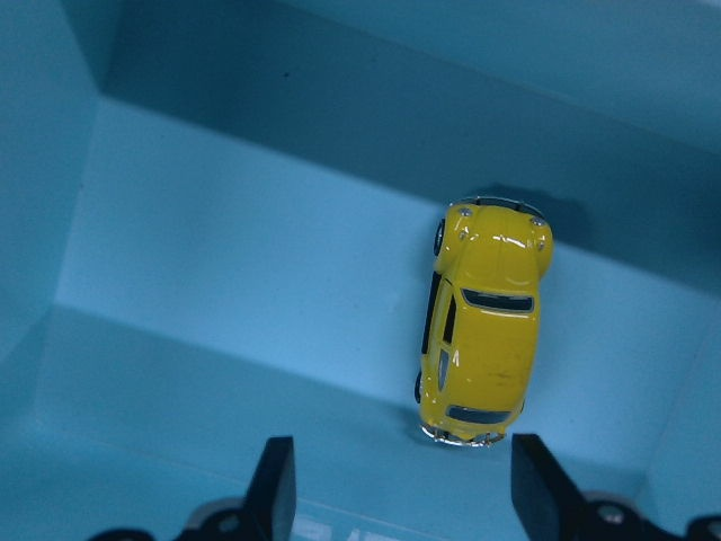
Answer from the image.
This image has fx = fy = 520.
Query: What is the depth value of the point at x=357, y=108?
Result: It's roughly 0.230m from the lens.
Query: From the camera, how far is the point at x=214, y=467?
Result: Estimated at 0.257m.
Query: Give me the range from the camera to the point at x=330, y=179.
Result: That's 0.235m.
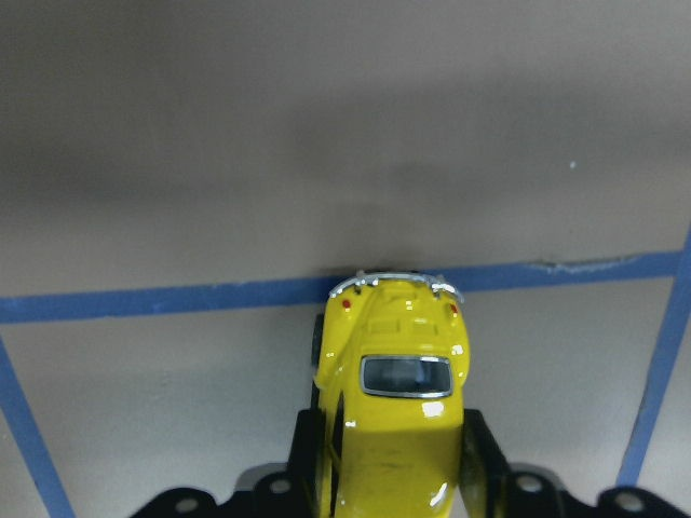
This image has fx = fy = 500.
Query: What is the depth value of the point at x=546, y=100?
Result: It's roughly 0.149m from the lens.
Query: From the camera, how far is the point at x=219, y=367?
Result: Estimated at 0.183m.
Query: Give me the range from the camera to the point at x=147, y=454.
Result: That's 0.199m.
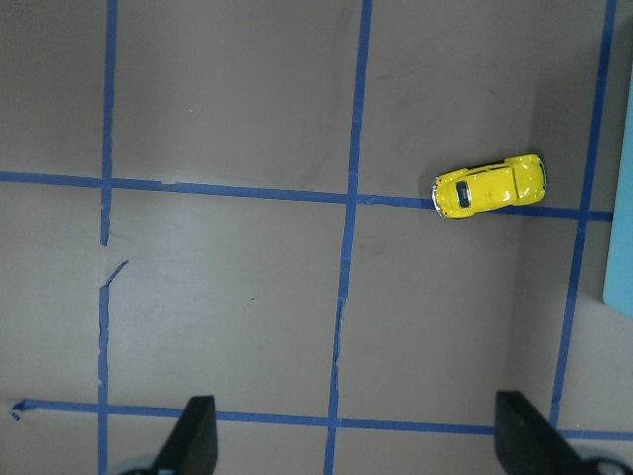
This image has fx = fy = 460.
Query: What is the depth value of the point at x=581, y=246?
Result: It's roughly 0.473m from the lens.
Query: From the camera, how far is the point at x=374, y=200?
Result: Estimated at 0.464m.
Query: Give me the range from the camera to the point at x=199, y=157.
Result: That's 0.456m.
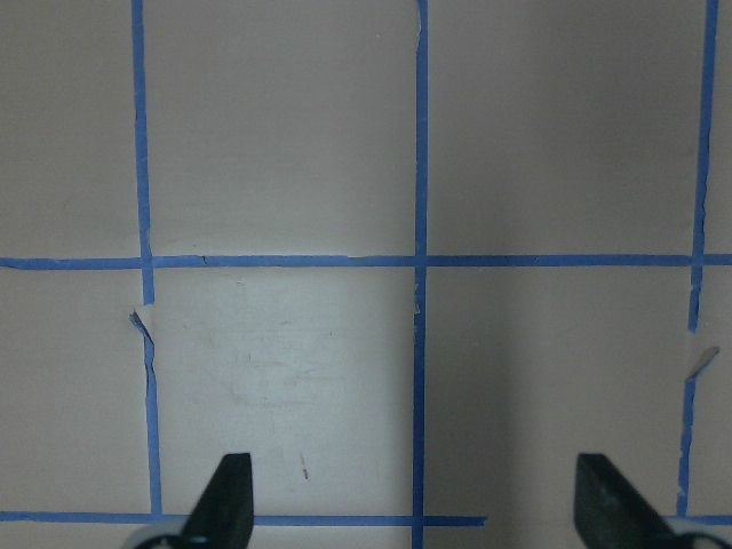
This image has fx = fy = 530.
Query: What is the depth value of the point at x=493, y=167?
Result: It's roughly 0.455m from the lens.
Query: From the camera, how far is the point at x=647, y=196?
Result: Estimated at 0.456m.
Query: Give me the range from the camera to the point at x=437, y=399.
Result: That's 0.475m.
